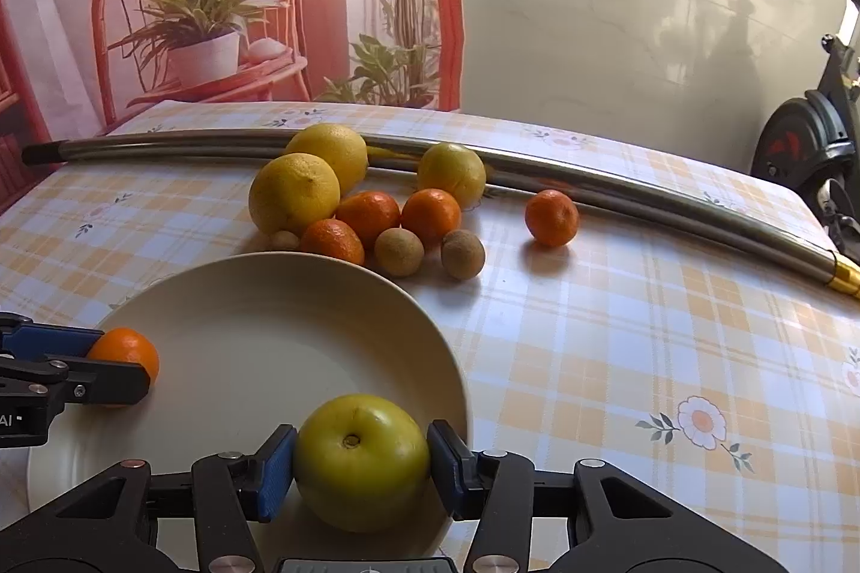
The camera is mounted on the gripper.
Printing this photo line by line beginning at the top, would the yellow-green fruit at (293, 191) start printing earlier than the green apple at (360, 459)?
Yes.
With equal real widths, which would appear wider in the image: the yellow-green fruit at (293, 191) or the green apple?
The green apple.
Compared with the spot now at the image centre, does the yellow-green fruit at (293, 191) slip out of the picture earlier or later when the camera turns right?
Earlier.
